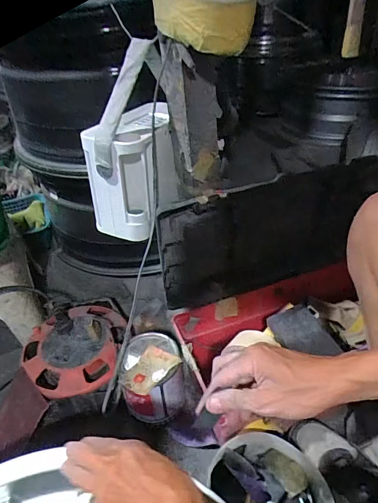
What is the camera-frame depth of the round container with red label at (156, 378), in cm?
63.0
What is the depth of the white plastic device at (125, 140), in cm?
56.6
